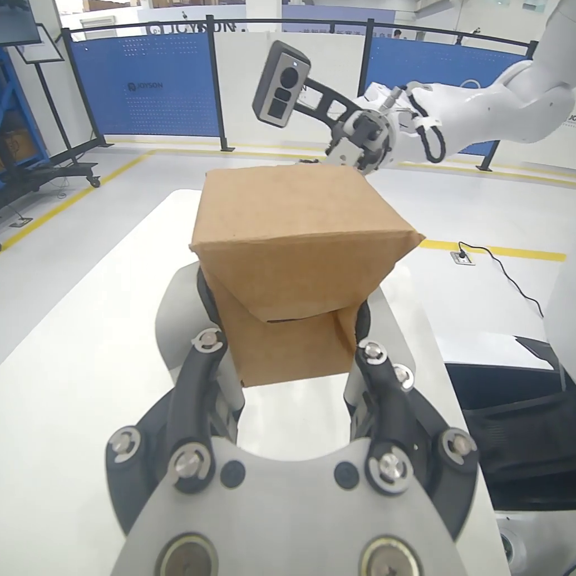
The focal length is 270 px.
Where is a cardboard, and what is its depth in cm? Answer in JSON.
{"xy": [292, 246], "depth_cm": 8.4}
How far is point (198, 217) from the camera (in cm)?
9.2
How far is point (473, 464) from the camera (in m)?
0.065
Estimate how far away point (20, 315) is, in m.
1.160
